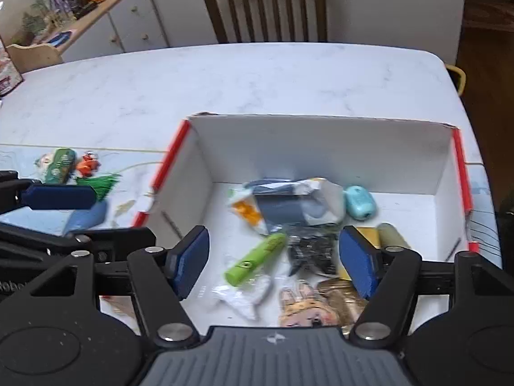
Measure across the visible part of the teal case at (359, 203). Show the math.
Actual size ≈ 4.1 cm
Endpoints: (352, 185), (366, 220)
Size in the image = √((366 - 352)² + (220 - 185)²) = 38 px
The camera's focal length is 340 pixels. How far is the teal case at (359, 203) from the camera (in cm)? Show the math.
Distance = focal length · actual size / size in the image = 340 · 4.1 / 38 = 36.7 cm
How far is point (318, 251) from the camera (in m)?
0.314
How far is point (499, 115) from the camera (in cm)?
141.8
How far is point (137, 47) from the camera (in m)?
1.227
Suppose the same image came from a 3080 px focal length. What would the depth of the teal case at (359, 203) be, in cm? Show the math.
Distance = focal length · actual size / size in the image = 3080 · 4.1 / 38 = 332.3 cm
